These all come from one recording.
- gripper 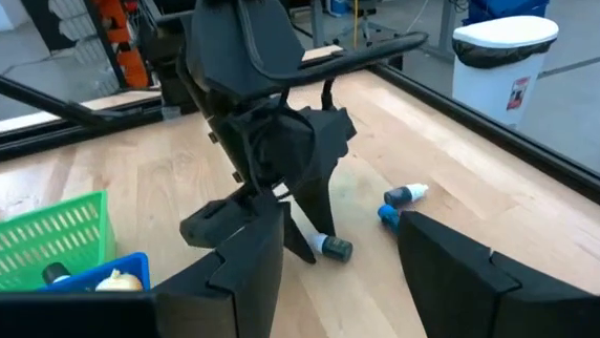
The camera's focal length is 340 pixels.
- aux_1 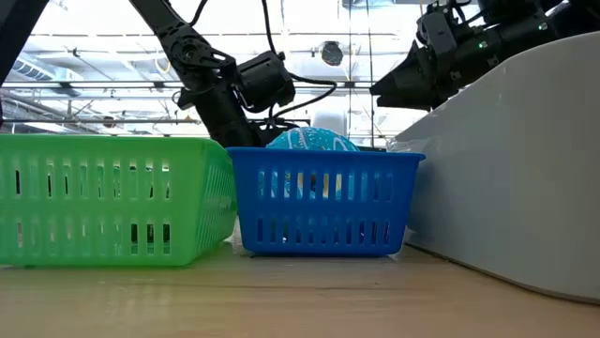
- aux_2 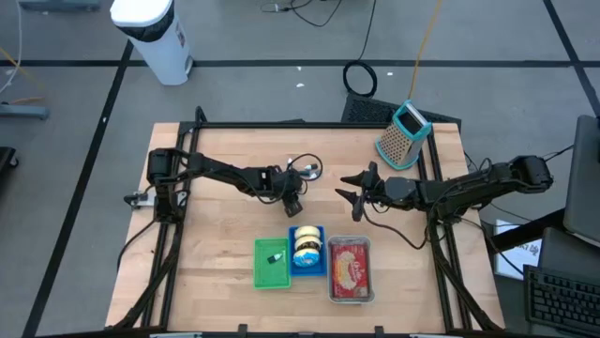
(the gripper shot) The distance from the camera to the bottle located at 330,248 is 0.308 m.
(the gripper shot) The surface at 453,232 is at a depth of 0.084 m.
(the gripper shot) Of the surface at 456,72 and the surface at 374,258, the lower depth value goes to the surface at 374,258.
